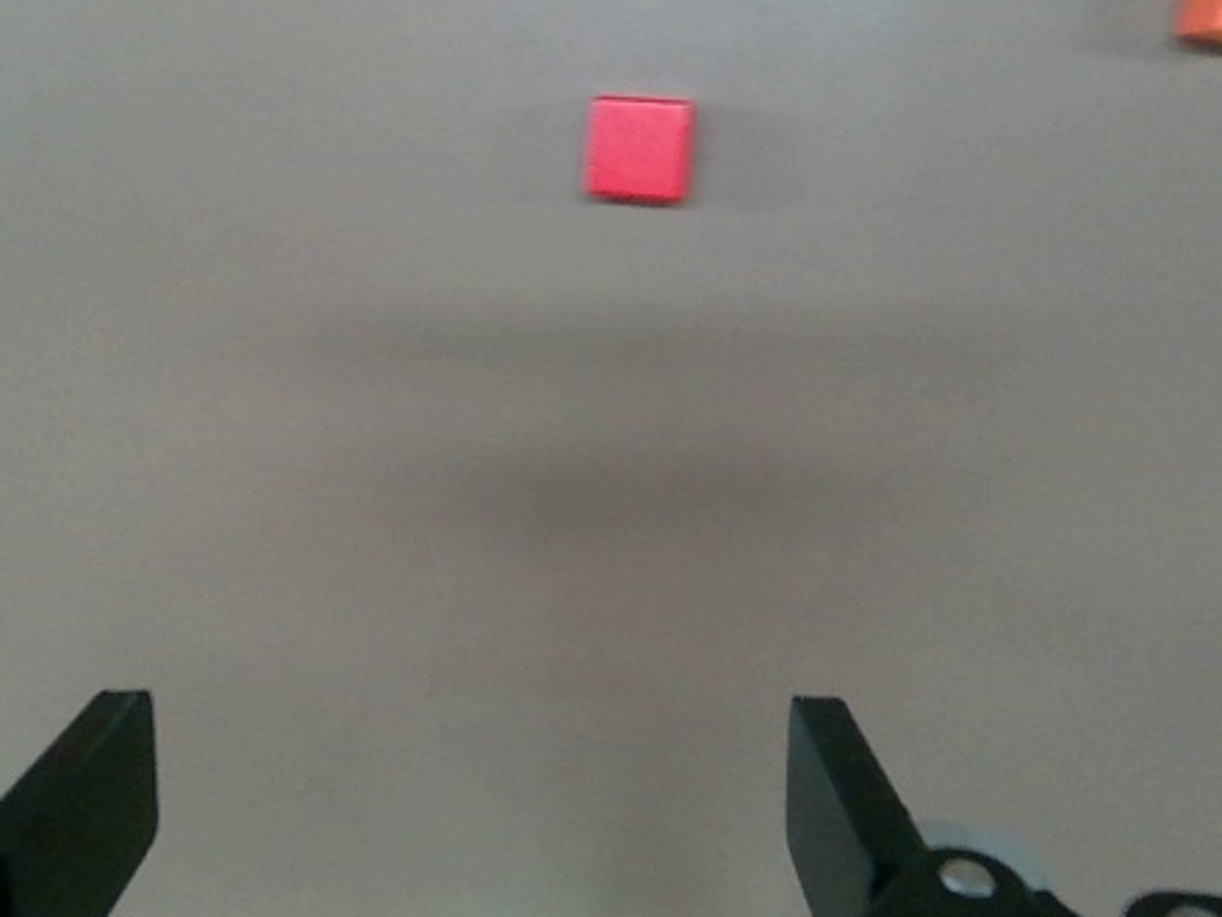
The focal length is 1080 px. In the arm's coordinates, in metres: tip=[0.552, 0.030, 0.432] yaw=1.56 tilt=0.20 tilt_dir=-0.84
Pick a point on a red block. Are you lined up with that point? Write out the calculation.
Red block: pixel (635, 142)
Going straight down, the gripper lands at: (641, 249)
Error right in the picture ≈ 0.000 m
Error up in the picture ≈ 0.062 m
Picture right, in the arm's axes = (cos(yaw), sin(yaw)) = (cos(1.56), sin(1.56)) = (0.011, 1.000)
Picture up, in the arm's axes = (-sin(yaw), cos(yaw)) = (-1.000, 0.011)
Move = error right · picture right + error up · picture up = 0.000 · (0.011, 1.000) + 0.062 · (-1.000, 0.011) = (-0.062, 0.001) m
Target = tip + move = (0.552, 0.030) + (-0.062, 0.001) = (0.490, 0.031) m
Length of the move = √((-0.062)² + 0.001²) = 0.062 m
Lined up (within 0.02 m)? 0.062 ≥ 0.02, so no
